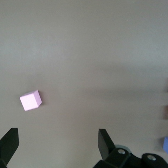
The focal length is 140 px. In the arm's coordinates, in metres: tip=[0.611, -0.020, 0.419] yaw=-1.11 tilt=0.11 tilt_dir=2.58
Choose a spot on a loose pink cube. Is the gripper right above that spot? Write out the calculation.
Loose pink cube: pixel (30, 100)
Spot straight below the gripper: (73, 85)
Offset right in the picture ≈ -0.171 m
Offset up in the picture ≈ -0.051 m
Picture right, in the arm's axes = (cos(yaw), sin(yaw)) = (cos(-1.11), sin(-1.11)) = (0.445, -0.896)
Picture up, in the arm's axes = (-sin(yaw), cos(yaw)) = (0.896, 0.445)
Move = offset right * picture right + offset up * picture up = -0.171 * (0.445, -0.896) + (-0.051) * (0.896, 0.445) = (-0.122, 0.131) m
Target = tip + move = (0.611, -0.020) + (-0.122, 0.131) = (0.489, 0.111) m
Distance to move = sqrt((-0.122)^2 + 0.131^2) = 0.179 m
Lined up (within 0.02 m)? 0.179 >= 0.02, so no
